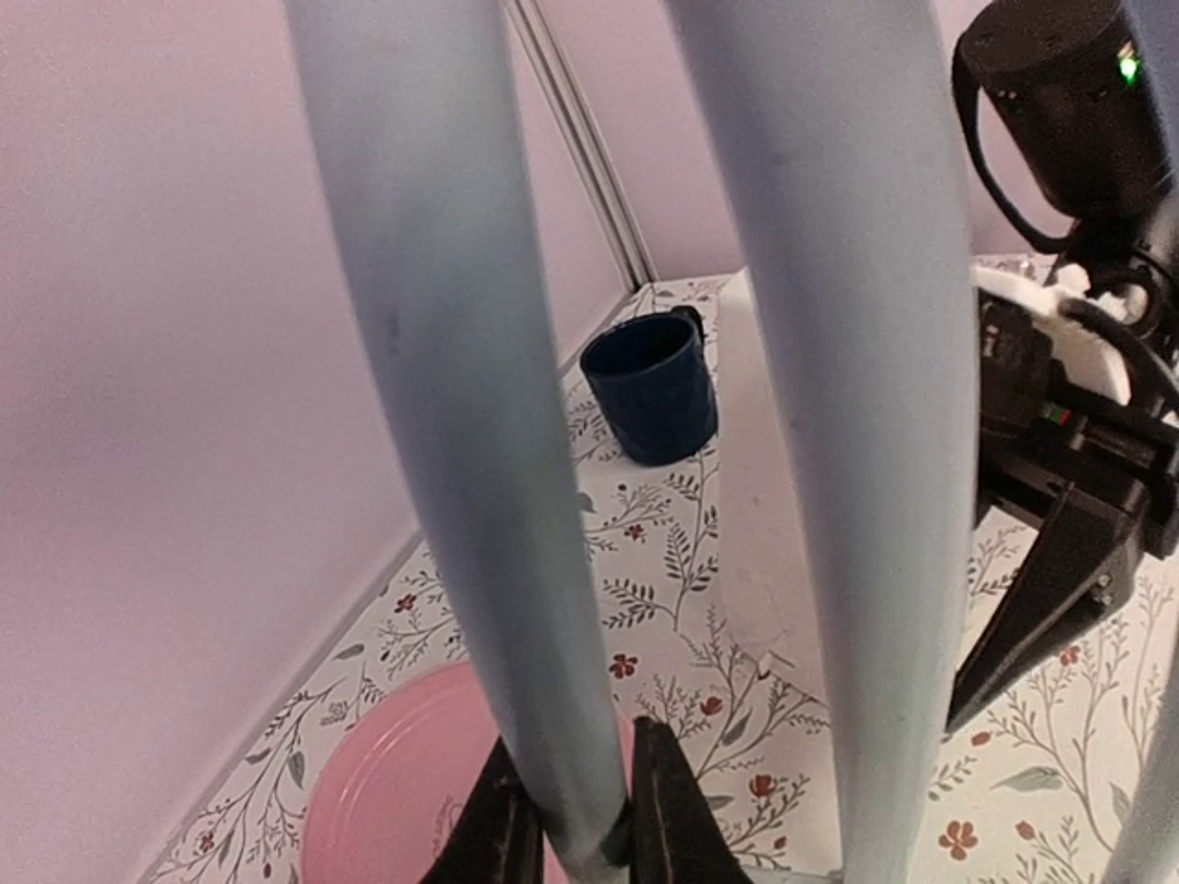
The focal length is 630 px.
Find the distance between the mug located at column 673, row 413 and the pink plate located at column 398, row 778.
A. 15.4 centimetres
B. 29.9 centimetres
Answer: B
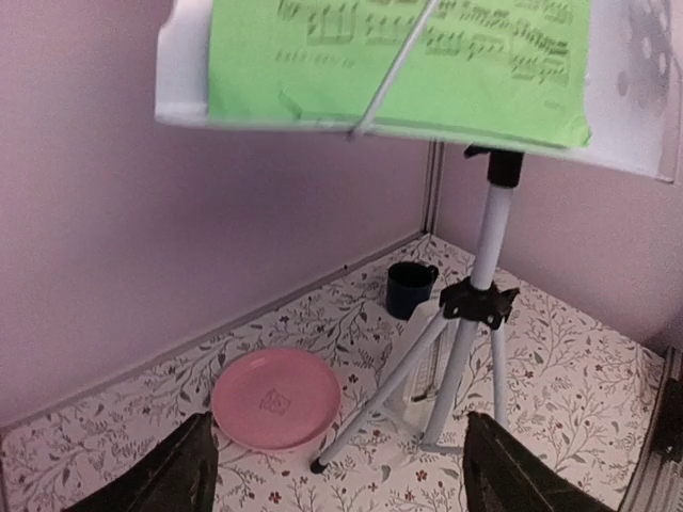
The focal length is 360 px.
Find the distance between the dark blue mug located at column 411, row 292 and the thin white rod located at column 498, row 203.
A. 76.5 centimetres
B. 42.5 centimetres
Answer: B
